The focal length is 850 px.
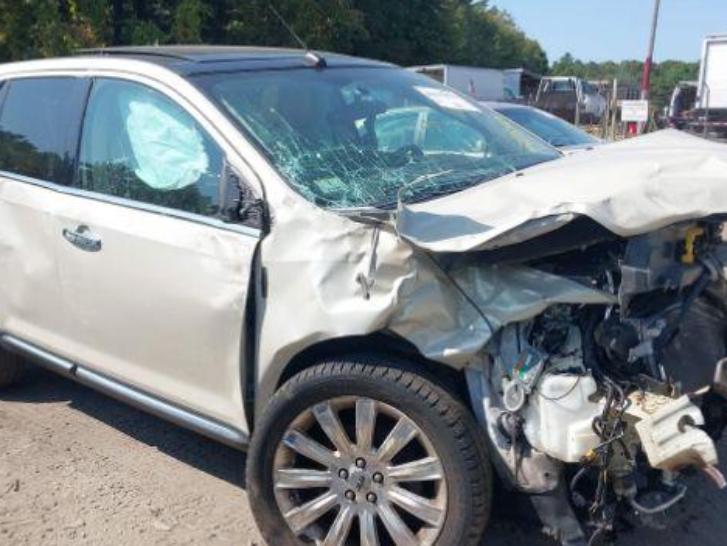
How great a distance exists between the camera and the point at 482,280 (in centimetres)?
290

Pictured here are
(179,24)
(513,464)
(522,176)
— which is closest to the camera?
(513,464)

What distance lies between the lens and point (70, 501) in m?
3.78

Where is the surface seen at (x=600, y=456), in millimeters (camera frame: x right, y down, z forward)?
(753, 583, 2688)

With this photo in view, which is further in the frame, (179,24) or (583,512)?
(179,24)

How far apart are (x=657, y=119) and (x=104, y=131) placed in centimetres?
2747

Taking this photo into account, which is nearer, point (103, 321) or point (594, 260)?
point (594, 260)

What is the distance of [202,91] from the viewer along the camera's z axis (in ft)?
11.5

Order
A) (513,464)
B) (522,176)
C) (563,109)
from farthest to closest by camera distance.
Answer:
(563,109) → (522,176) → (513,464)

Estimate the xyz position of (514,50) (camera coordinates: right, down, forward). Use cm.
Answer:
(1206, -1766, 6860)

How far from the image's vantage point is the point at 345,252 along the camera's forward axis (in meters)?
2.94

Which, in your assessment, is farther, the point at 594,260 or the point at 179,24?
the point at 179,24

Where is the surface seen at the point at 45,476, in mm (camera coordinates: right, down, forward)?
(-1520, 974, 4012)

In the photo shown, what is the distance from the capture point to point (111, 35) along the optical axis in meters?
22.8

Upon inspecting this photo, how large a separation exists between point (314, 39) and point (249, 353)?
2370 cm

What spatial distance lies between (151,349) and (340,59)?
178 cm

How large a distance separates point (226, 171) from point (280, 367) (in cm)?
80

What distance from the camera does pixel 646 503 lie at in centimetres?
281

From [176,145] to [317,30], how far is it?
2296 cm

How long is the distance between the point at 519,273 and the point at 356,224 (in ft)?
1.91

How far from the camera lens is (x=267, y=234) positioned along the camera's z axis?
315 cm

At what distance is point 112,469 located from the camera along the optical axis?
4072 mm

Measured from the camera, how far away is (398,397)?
288 cm
